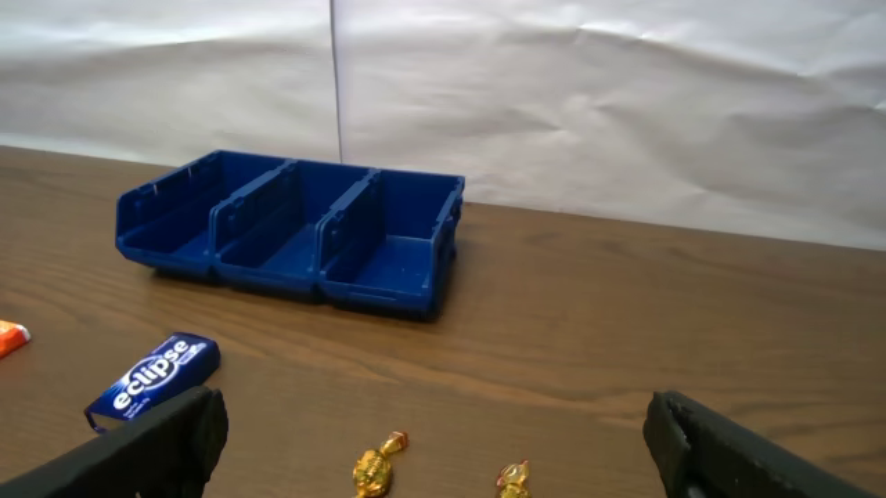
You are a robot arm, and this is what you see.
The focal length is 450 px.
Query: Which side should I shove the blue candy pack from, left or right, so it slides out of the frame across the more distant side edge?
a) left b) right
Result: a) left
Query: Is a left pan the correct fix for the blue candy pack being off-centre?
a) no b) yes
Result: b) yes
